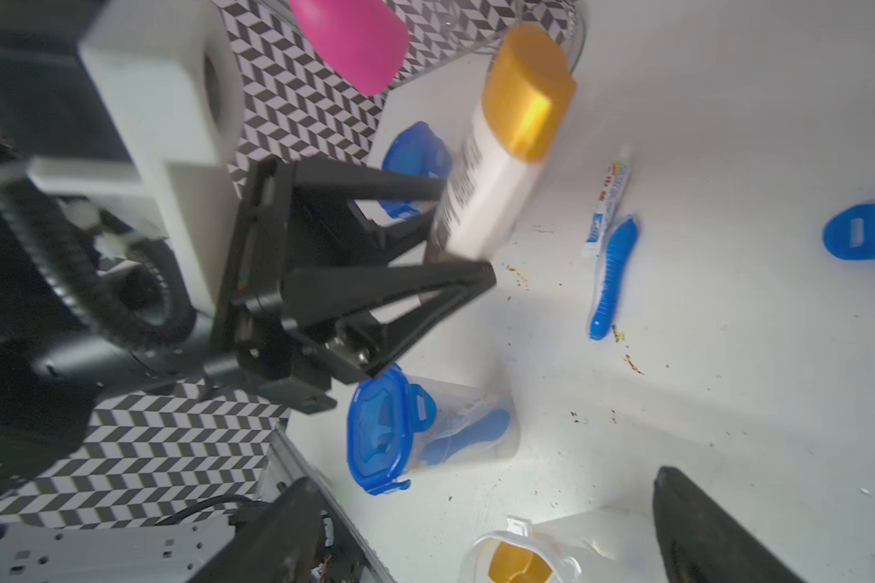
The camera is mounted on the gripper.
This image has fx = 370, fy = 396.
Question: Q: in the end effector's frame, how should the end effector translate to align with the yellow cap at <528, 92> (centimetres)? A rough figure will do.
Answer: right: 2 cm and up: 9 cm

Question: What's the remaining forward stroke to the yellow cap at <528, 92> (centimetres)? A rough figure will do.
Answer: 5 cm

Question: How far is the lid at <393, 407> from my fingertips (centimetres)? A rough figure will do.
Answer: 18 cm

